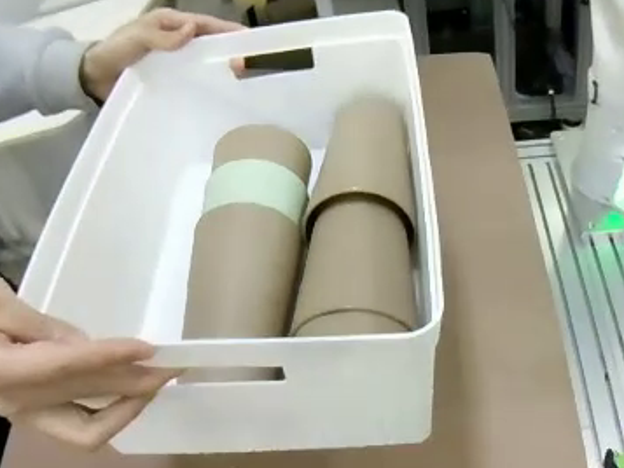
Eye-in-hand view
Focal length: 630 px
> Checking: how far is the mint green cup near (249, 192) from my camera right now?
[A] 46.6 cm
[B] 23.3 cm
A
> does the surface at (109, 362) exceed 20 cm in distance from the camera
[A] Yes
[B] No
A
> Need the closer of the surface at (364, 374) and the surface at (621, 432) to the camera.
[A] the surface at (364, 374)
[B] the surface at (621, 432)
A
